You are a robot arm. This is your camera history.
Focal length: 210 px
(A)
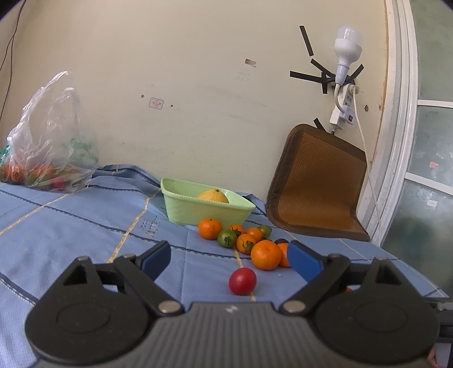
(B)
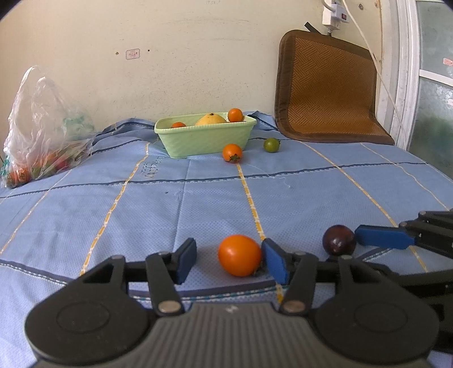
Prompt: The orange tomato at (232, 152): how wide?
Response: The orange tomato at (232, 152): about 29 mm.

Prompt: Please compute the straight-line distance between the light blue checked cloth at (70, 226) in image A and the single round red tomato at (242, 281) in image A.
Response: That's roughly 227 mm.

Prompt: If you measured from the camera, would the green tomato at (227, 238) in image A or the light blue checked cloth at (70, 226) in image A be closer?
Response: The light blue checked cloth, I think.

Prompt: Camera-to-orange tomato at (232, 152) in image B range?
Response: Maybe 298 mm.

